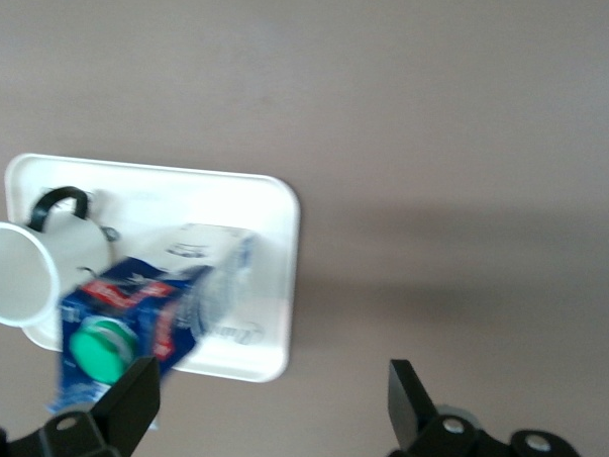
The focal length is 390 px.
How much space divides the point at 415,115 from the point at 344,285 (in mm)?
175

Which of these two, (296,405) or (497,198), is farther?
(296,405)

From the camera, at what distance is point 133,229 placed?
0.41 metres

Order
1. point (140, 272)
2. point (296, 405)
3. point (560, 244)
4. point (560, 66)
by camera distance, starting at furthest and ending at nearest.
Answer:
point (296, 405)
point (560, 244)
point (560, 66)
point (140, 272)

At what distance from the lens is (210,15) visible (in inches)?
14.02

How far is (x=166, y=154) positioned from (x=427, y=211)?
26.2 centimetres

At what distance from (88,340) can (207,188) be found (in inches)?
8.04

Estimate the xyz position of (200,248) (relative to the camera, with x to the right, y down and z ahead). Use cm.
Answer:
(-8.6, 1.6, 32.5)

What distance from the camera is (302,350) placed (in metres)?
0.42

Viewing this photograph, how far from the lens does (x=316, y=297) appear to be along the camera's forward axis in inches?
15.80

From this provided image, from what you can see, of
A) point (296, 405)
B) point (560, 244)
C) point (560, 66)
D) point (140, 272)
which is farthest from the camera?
point (296, 405)

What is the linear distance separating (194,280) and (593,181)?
0.35 meters

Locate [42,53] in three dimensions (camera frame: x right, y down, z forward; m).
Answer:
(-0.260, -0.175, 0.384)

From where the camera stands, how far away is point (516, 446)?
0.316 feet

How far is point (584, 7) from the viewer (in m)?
0.32

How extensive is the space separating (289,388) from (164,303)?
243mm

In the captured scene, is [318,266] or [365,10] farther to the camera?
[318,266]

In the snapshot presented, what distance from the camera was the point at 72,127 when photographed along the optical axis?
39.6 cm

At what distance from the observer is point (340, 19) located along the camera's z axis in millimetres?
343

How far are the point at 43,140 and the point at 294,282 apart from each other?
0.30 meters

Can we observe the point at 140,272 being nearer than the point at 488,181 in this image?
Yes

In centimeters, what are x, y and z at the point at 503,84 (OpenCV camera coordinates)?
(17.3, -12.5, 33.7)

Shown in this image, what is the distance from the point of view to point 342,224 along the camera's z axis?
0.38 metres
